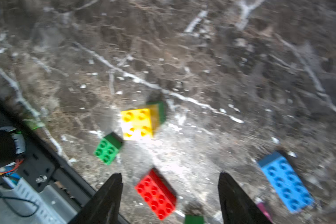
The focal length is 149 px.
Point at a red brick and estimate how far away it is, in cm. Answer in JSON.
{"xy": [156, 193], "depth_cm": 23.0}
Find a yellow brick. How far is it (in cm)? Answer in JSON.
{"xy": [137, 123], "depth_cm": 18.7}
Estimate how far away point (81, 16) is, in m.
0.254
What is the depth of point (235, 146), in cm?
22.1
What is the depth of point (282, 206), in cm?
21.5
